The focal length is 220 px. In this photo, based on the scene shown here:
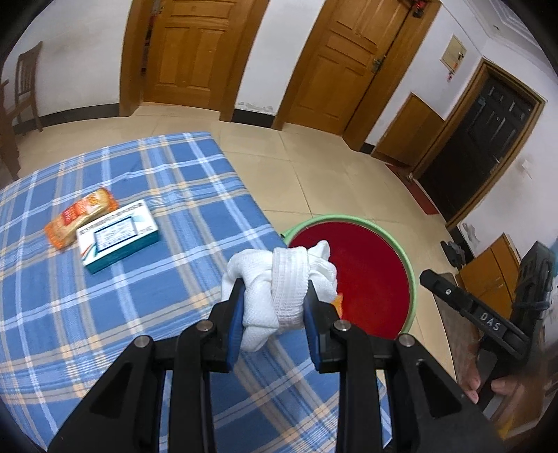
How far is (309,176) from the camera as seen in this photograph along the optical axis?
1.419m

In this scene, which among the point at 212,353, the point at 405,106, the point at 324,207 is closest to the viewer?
the point at 212,353

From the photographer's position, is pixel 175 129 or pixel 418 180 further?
pixel 418 180

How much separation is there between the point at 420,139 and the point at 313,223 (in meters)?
2.528

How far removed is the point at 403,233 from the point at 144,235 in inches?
64.09

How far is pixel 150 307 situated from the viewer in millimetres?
159

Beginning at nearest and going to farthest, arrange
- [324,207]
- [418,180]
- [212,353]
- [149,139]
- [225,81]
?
1. [212,353]
2. [149,139]
3. [324,207]
4. [225,81]
5. [418,180]

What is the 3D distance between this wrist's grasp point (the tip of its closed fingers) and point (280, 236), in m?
0.132

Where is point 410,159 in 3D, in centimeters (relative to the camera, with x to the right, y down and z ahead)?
(168.5, -89.9, 220.8)

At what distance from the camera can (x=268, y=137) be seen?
5.210ft

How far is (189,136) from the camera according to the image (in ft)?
1.109

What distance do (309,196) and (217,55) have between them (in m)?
1.373

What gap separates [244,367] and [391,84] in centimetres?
225.1

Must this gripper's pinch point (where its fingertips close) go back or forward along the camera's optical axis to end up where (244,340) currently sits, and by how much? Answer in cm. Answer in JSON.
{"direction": "back", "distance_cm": 3.7}

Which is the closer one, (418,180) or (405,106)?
(405,106)

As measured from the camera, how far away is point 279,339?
181mm

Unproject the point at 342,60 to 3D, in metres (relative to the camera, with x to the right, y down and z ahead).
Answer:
(0.607, -1.557, 1.432)

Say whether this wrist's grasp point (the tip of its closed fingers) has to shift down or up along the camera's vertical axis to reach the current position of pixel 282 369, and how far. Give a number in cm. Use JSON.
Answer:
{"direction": "down", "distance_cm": 9.0}

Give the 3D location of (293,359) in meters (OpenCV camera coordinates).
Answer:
(0.015, 0.118, 0.171)

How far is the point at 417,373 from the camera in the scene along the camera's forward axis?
45 millimetres

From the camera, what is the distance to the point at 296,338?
186 mm

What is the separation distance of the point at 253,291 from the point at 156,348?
0.052 m

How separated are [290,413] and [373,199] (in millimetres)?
1641

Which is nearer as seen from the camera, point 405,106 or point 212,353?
point 212,353

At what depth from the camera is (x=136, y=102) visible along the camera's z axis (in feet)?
4.322

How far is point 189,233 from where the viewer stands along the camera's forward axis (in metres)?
0.220

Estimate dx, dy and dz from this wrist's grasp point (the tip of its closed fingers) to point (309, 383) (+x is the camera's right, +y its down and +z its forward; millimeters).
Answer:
(31, 106, 29)
